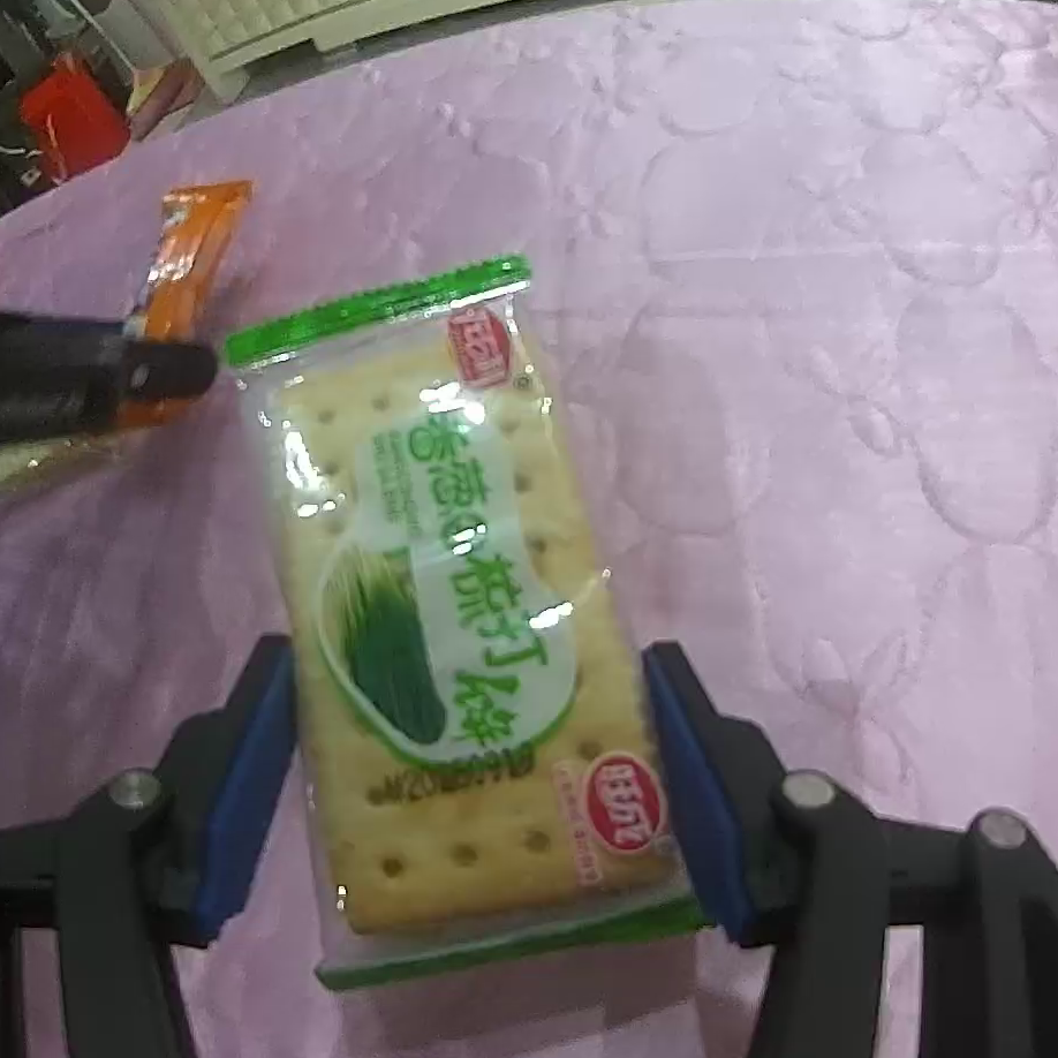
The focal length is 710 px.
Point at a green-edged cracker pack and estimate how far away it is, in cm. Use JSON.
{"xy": [467, 599], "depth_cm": 11.1}
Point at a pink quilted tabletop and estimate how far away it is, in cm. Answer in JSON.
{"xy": [985, 403], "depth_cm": 14.0}
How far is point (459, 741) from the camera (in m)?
0.101
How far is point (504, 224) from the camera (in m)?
0.228
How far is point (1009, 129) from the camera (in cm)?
17.6
